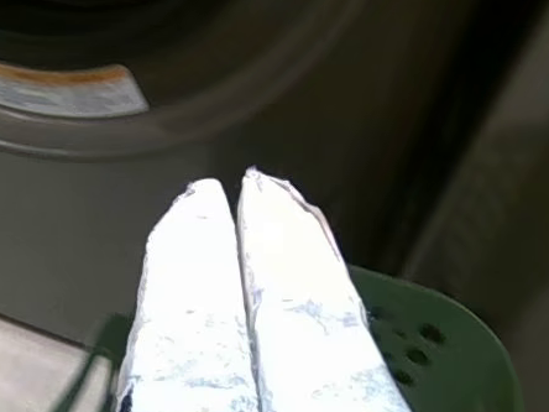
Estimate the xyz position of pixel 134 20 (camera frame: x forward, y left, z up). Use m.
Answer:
(0.607, 0.108, 0.142)

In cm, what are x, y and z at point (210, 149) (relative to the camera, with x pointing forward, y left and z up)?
(59.9, 4.9, 4.2)

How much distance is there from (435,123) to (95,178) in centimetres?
27.1

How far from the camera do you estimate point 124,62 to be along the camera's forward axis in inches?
23.98

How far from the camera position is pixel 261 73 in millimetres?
569

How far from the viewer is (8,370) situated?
826mm

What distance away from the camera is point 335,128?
0.568m

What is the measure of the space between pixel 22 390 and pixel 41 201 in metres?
0.246

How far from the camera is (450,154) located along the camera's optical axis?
572mm

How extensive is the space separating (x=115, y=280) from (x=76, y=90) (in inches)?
7.87

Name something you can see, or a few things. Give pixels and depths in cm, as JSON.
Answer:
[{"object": "green basket", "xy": [449, 370], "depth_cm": 64.9}]

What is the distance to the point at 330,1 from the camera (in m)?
0.522

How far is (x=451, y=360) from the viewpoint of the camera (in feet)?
2.109

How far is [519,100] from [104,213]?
34.7 centimetres

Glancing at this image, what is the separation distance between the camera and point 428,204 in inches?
23.84
